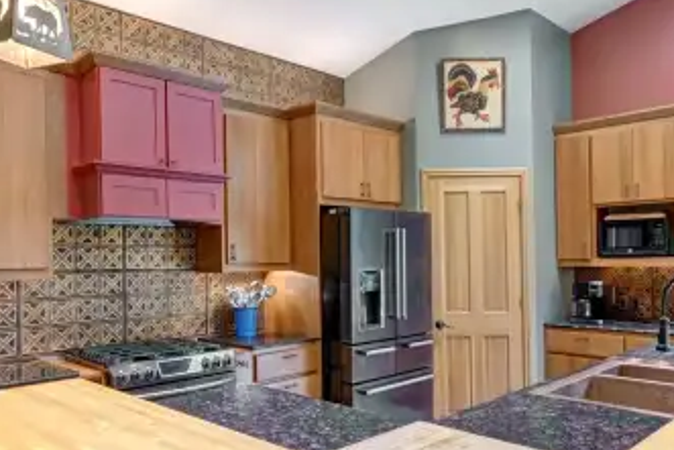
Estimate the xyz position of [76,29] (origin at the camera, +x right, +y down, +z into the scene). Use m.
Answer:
(-1.47, -1.08, 3.52)

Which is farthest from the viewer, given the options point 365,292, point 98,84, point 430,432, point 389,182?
point 389,182

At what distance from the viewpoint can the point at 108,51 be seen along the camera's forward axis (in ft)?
12.0

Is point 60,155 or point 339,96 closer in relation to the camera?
point 60,155

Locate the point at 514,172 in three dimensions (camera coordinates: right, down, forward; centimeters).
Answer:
(134, -38, 466)

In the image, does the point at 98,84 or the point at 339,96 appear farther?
the point at 339,96

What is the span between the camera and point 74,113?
327 centimetres

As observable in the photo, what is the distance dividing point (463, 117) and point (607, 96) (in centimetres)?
128

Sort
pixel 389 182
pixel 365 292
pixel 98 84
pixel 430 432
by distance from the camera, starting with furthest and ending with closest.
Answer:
pixel 389 182 > pixel 365 292 > pixel 98 84 > pixel 430 432

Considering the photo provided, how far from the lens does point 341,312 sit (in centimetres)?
384

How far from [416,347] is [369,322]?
49cm

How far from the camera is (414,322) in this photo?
4.20m

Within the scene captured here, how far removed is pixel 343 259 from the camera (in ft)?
12.7

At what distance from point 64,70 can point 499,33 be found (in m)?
3.11

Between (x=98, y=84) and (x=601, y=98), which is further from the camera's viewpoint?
(x=601, y=98)

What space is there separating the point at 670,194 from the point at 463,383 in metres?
2.01

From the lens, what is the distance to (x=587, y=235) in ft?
15.5

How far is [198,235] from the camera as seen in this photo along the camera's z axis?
3.95 metres

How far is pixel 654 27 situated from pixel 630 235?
5.34 ft

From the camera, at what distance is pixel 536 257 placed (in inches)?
181

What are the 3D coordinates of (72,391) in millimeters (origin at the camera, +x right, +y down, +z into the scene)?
(-770, 489, 1723)

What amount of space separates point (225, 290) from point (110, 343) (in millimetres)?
860

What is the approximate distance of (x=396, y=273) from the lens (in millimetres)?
4078
